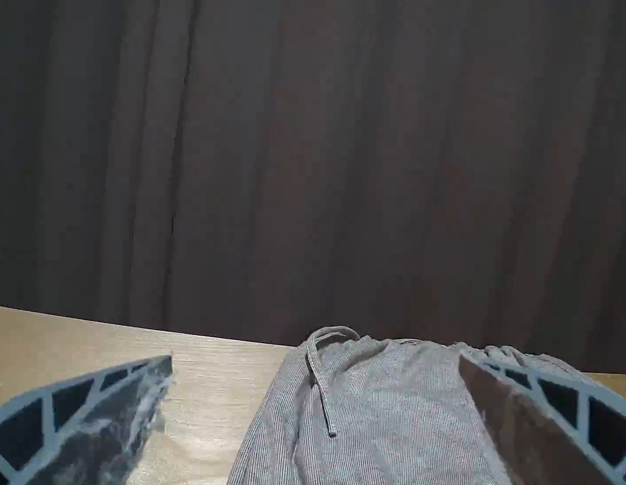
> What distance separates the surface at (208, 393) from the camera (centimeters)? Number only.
35.7
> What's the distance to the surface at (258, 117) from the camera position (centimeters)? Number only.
101.8
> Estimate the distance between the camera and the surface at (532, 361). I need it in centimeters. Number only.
45.7
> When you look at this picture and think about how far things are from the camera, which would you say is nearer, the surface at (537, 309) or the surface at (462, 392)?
surface at (462, 392)
